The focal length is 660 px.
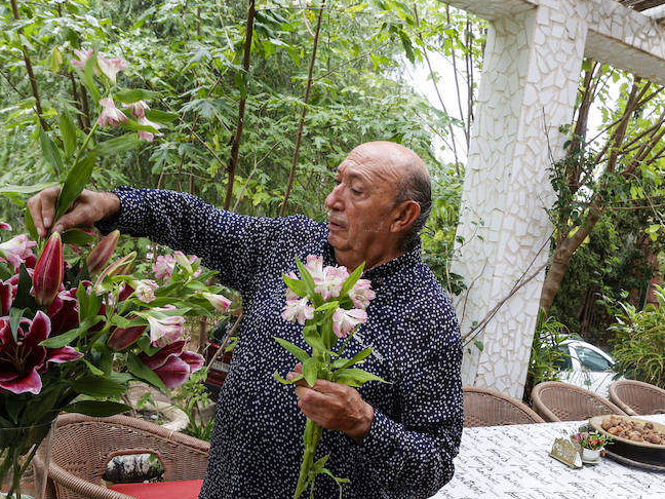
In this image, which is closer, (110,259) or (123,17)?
(110,259)

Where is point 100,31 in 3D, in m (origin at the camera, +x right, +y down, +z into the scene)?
(-0.84, -0.81, 2.69)

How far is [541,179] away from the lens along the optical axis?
3366mm

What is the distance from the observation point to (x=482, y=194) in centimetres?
353

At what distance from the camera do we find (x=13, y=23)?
2.48 metres

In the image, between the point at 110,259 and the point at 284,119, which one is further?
the point at 284,119

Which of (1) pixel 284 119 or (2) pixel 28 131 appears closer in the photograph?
(2) pixel 28 131

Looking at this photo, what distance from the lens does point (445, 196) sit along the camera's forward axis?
4166mm

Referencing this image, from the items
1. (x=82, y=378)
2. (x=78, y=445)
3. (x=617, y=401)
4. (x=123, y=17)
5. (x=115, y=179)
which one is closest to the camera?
(x=82, y=378)

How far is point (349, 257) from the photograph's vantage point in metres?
1.33

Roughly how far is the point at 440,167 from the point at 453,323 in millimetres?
3411

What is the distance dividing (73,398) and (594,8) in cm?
333

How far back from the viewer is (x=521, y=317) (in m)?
3.46

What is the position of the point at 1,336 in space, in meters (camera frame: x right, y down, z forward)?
(-0.33, 0.09, 0.72)

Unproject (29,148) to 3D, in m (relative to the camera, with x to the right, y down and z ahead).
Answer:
(-1.43, -0.47, 3.47)

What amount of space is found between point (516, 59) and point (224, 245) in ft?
7.96

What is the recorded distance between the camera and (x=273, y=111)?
4.20 meters

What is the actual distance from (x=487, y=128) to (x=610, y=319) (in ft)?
17.8

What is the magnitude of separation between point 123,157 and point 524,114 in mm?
2215

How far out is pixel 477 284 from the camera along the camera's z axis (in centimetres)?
344

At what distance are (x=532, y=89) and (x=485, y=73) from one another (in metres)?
0.39

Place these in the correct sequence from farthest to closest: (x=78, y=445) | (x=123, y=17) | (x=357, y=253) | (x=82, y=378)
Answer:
1. (x=123, y=17)
2. (x=78, y=445)
3. (x=357, y=253)
4. (x=82, y=378)

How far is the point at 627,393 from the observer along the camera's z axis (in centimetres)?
375
